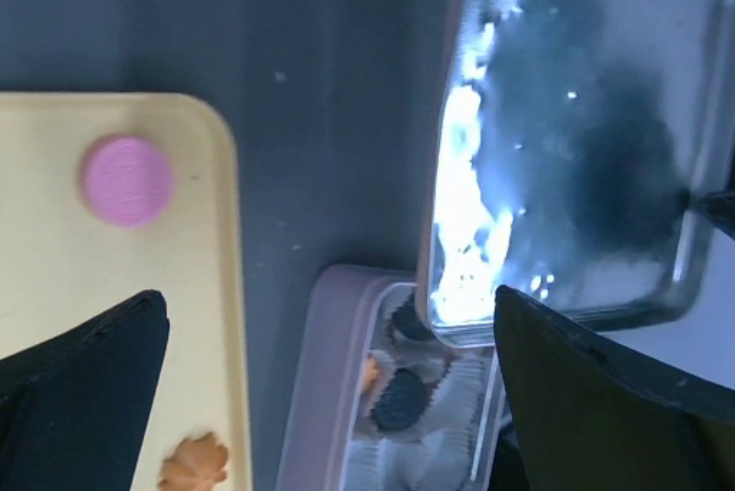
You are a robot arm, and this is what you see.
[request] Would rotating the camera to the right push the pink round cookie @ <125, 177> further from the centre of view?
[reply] yes
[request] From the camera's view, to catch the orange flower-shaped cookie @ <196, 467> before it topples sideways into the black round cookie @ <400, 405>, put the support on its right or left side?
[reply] right
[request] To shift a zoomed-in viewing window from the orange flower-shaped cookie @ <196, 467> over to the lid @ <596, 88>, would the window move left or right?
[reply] right
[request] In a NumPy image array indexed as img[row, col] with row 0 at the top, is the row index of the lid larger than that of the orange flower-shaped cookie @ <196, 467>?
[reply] no
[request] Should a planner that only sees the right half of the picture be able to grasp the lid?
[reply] yes
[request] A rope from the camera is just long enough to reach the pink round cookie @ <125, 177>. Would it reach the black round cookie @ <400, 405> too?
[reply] no
